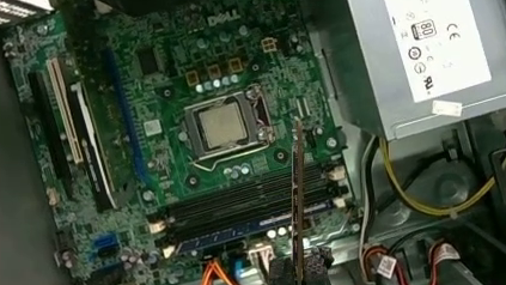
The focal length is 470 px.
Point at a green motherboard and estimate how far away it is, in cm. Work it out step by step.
Location: (162, 114)
Opposite edges: (37, 158), (322, 83)
Size in pixels = sqrt((322 - 37)^2 + (158 - 83)^2) = 295 px
True size ≈ 24.1 cm
Depth = focal length * true size / size in pixels = 470 * 24.1 / 295 = 38.4 cm
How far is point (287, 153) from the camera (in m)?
0.390
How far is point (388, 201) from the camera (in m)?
0.396
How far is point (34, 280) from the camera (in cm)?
34.0
